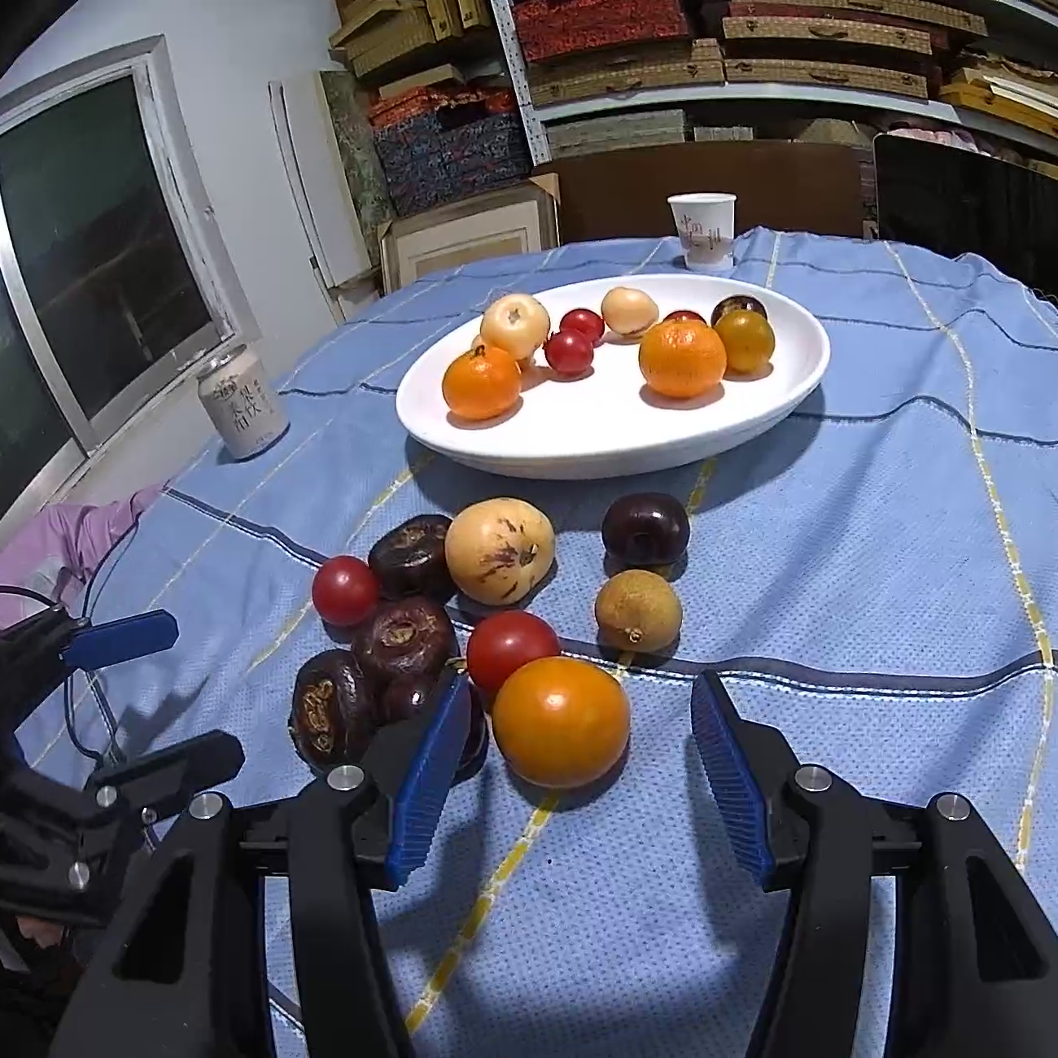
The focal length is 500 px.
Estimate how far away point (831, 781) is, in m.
0.073
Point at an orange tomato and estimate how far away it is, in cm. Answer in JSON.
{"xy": [559, 710], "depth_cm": 12.4}
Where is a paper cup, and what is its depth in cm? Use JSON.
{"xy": [703, 218], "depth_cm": 42.0}
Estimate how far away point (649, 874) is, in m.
0.117
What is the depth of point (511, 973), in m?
0.099
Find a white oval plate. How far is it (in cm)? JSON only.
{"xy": [600, 424], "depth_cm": 26.1}
